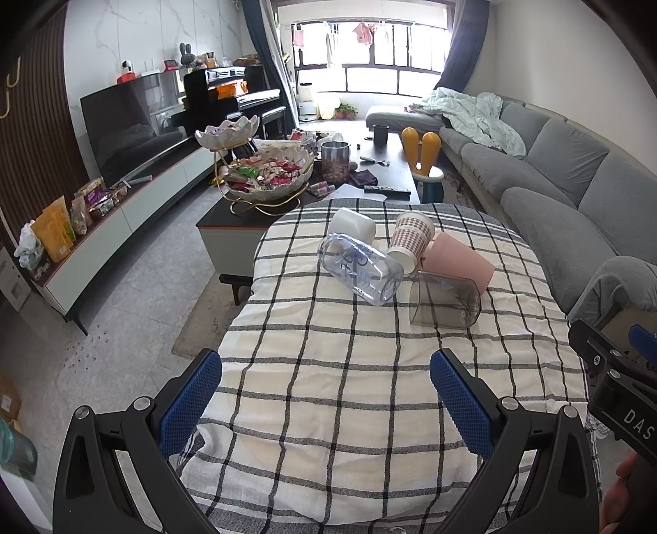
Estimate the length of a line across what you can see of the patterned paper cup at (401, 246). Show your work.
Real size ≈ 5.3 cm
Opposite edges: (391, 241), (421, 256)
Size in the image = √((421 − 391)² + (256 − 241)²) = 34 px
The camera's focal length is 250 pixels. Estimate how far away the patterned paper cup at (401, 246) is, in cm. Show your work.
Distance from the camera = focal length × real size / size in the image = 250 × 5.3 / 34 = 39.0 cm
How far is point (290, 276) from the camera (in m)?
0.411
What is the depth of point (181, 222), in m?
1.567
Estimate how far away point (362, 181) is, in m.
0.843
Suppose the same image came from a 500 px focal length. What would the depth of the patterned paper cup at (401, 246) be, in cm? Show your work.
Distance from the camera = focal length × real size / size in the image = 500 × 5.3 / 34 = 77.9 cm
